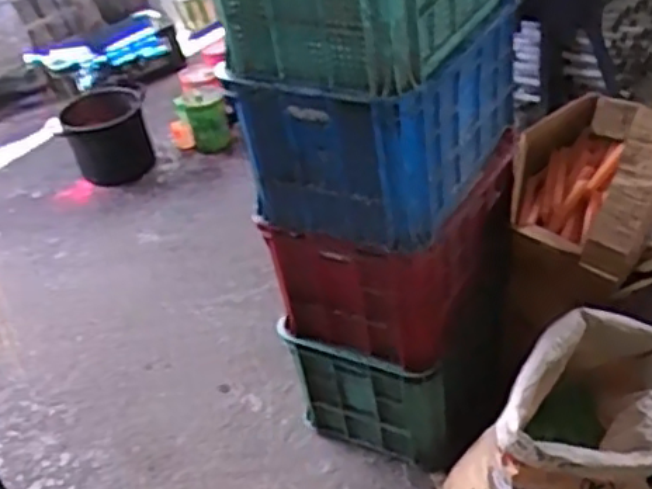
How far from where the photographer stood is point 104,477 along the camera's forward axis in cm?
167.7

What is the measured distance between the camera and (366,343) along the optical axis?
147.2cm

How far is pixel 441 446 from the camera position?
1594 millimetres

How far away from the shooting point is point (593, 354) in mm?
1319

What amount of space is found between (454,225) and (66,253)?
1.190 m

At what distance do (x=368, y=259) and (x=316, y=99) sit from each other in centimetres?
28.0

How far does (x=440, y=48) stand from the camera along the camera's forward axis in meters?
1.259

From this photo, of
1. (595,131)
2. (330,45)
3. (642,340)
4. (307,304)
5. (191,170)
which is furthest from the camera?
(191,170)

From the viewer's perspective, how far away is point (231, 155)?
2390mm

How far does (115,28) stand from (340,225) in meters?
1.724

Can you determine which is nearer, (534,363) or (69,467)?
(534,363)

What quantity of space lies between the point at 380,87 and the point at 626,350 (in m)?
0.606

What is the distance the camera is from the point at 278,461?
1.648m

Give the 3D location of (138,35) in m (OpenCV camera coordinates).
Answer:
(-0.629, -0.705, 2.836)

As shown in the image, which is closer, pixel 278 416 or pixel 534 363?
pixel 534 363

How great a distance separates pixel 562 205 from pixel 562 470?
60.9cm

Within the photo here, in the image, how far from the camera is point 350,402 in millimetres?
1573

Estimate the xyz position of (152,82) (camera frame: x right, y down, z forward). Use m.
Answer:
(-0.584, -0.551, 2.844)

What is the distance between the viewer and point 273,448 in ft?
5.470

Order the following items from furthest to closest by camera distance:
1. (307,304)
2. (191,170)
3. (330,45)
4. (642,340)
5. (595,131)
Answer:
(191,170) → (595,131) → (307,304) → (642,340) → (330,45)

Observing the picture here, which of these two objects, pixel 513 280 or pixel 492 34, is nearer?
pixel 492 34

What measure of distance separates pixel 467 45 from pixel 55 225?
1.334 m

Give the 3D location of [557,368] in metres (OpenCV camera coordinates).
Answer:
(0.351, 0.189, 1.213)
